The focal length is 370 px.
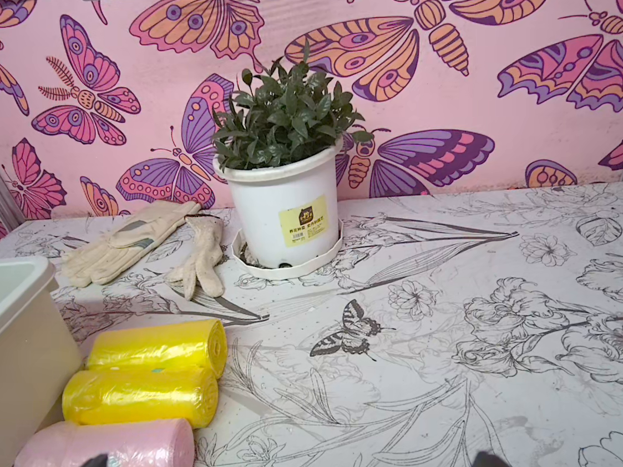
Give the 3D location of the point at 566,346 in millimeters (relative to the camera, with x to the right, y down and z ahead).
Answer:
(233, 98, 350)

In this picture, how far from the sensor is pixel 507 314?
39.2cm

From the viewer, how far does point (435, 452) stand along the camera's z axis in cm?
28.3

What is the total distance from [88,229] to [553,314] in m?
0.766

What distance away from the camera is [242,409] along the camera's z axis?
1.101 feet

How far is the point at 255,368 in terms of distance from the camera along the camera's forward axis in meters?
0.374

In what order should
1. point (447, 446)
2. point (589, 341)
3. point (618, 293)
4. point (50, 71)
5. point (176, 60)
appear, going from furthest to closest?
1. point (50, 71)
2. point (176, 60)
3. point (618, 293)
4. point (589, 341)
5. point (447, 446)

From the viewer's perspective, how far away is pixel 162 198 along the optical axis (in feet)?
2.477

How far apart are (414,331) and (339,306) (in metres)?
0.088

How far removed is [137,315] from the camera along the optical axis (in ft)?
1.551

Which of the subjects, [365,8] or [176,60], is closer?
[365,8]

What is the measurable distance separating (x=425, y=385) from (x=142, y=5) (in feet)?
2.126

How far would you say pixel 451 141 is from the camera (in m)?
0.622

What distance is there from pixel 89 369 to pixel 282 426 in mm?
201

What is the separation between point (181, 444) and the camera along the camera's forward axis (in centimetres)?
27.7

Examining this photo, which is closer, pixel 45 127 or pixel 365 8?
pixel 365 8

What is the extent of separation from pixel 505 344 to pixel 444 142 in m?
0.354

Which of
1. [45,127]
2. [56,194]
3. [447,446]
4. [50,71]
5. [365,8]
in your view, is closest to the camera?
[447,446]

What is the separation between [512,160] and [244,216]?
434 mm

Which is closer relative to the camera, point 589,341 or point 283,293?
point 589,341

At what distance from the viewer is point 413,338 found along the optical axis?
1.251 feet

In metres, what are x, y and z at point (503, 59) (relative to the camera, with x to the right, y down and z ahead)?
(0.267, -0.225, 0.562)

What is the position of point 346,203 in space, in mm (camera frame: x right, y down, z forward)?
(57, -45, 644)
